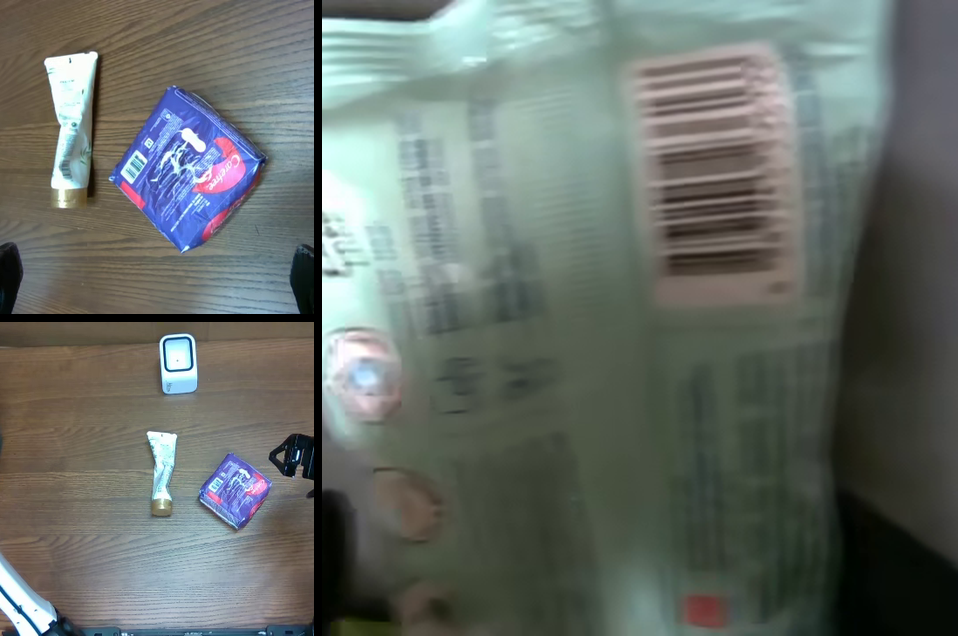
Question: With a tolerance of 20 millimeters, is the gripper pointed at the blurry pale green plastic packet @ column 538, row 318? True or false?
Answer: False.

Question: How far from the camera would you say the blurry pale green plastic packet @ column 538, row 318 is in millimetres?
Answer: ~80 millimeters.

